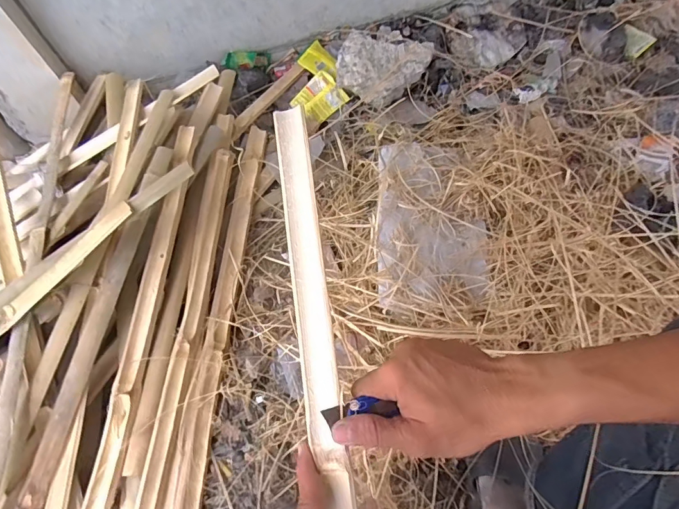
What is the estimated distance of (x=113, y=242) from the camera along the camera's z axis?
73.9 centimetres

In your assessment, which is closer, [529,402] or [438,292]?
[529,402]

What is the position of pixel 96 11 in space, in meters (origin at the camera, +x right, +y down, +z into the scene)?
(-0.526, -0.528, 0.882)

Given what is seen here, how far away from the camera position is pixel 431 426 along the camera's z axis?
0.29 m

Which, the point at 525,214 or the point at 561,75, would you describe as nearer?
the point at 525,214

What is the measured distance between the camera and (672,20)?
1060mm

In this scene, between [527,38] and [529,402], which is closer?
[529,402]

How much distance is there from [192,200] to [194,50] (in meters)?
0.45

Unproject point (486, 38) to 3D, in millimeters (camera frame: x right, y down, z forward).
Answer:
(370, -545, 1027)

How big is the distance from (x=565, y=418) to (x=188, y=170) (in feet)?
2.07

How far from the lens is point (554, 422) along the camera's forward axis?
0.28 meters

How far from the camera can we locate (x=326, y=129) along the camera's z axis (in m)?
0.95

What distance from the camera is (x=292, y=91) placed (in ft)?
3.34

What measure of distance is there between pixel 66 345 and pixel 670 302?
3.213ft

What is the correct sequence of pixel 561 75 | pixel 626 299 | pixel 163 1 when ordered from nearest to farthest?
pixel 626 299 → pixel 163 1 → pixel 561 75

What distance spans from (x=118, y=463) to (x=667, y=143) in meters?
1.20

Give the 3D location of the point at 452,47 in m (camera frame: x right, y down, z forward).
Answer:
(0.285, -0.525, 1.031)

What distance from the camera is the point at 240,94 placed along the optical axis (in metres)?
1.03

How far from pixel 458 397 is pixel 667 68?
1.15m

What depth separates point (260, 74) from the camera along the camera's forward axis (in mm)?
1064

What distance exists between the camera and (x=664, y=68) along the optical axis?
100.1 centimetres

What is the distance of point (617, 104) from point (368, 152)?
1.907ft

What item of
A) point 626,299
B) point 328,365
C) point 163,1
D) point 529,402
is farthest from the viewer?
point 163,1
